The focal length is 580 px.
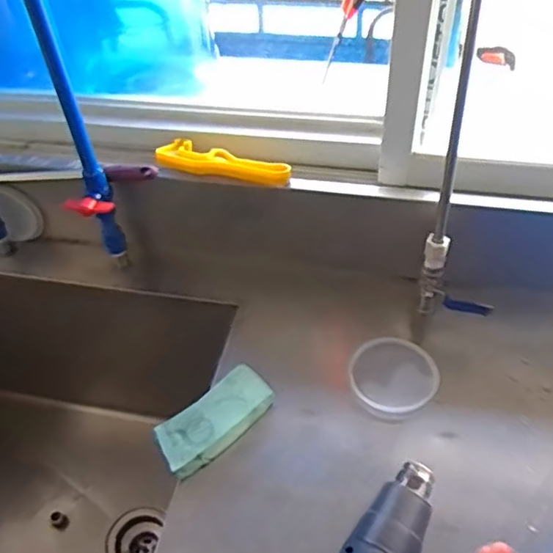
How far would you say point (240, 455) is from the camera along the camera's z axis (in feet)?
2.201

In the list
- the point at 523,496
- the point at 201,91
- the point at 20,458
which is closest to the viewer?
the point at 523,496

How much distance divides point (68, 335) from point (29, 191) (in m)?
0.493

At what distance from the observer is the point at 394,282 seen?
806mm

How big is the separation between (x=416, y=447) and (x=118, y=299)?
810 mm

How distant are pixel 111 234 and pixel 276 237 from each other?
0.238m

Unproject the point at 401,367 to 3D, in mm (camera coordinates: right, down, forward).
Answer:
(158, 114, 735)

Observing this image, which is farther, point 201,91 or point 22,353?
point 22,353

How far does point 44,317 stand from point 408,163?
0.818 metres

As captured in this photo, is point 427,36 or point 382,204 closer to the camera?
point 427,36

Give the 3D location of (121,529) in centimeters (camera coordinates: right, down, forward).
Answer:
(-26.0, 42.6, 97.8)

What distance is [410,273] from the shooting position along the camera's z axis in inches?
31.36

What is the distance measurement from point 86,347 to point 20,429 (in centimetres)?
22.2

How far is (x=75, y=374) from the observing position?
4.360 feet

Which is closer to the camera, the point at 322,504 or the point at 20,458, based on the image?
the point at 322,504

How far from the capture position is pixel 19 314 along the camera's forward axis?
115.7cm

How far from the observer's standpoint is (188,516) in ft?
2.054

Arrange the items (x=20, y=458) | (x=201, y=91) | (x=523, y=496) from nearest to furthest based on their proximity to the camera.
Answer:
(x=523, y=496)
(x=201, y=91)
(x=20, y=458)

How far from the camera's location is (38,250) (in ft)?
3.024

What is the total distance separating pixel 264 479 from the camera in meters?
0.651

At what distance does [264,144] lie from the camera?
0.858 m

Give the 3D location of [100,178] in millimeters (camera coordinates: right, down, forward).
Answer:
(-230, -128, 763)

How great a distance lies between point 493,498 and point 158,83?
794mm
